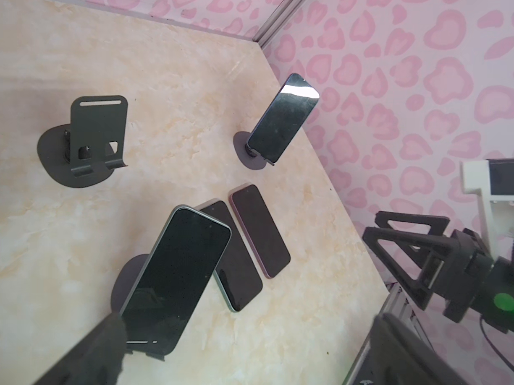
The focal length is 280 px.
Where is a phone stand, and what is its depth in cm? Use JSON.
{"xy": [80, 148], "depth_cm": 29.8}
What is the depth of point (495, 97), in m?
0.55
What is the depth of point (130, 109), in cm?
43.4
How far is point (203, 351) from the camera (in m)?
0.35
